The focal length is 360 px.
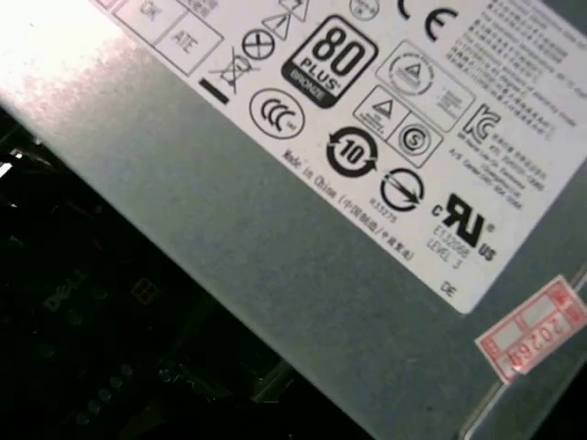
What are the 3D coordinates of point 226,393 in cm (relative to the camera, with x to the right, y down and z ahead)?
(-3.4, 8.5, 18.0)

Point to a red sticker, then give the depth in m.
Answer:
(537, 340), 0.047 m

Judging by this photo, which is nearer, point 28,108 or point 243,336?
point 28,108

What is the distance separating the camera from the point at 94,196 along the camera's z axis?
18.2 cm

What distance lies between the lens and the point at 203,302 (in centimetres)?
18.6

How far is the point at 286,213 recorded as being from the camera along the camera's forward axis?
0.156 ft

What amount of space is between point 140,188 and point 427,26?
0.150 ft

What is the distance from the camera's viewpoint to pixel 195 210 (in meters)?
0.05

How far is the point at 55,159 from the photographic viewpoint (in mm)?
162

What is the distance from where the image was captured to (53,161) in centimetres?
16.1

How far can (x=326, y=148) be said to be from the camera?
0.05m

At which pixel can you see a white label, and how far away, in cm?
[385,102], 5.0 cm

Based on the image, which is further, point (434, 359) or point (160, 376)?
point (160, 376)

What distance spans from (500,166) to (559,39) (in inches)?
0.84

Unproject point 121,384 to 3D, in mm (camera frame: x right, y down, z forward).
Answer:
(-83, 77, 172)

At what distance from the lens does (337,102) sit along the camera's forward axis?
0.162ft

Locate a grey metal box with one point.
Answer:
[276, 276]

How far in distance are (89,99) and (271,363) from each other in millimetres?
162
